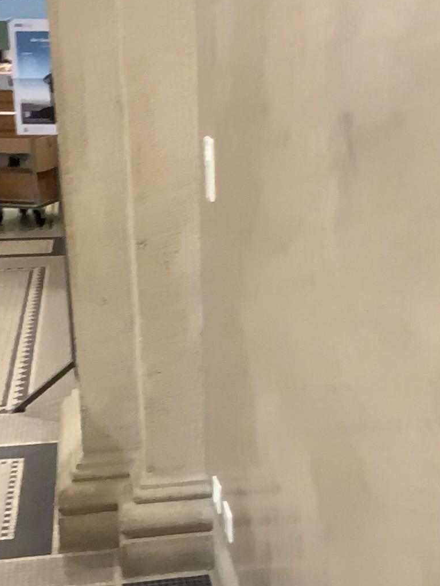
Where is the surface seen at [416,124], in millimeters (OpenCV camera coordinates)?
(176, -149, 835)

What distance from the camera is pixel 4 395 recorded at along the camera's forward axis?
4.00 metres

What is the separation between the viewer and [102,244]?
101 inches

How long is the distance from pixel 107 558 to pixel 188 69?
4.60ft

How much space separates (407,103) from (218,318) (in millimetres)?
1369

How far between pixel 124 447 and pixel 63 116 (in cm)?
95

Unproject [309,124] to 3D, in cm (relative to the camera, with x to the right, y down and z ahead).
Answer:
(12, -22, 125)

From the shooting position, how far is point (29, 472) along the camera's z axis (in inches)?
127

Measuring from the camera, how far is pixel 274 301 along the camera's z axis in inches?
60.5

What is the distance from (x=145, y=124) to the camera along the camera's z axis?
2370 millimetres

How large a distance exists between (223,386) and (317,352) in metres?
0.96

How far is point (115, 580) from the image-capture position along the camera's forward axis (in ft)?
8.43

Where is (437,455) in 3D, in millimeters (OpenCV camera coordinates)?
(193, 144, 800)

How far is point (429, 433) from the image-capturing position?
0.82 meters

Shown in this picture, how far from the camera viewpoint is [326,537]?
49.6 inches

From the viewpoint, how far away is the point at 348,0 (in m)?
1.04
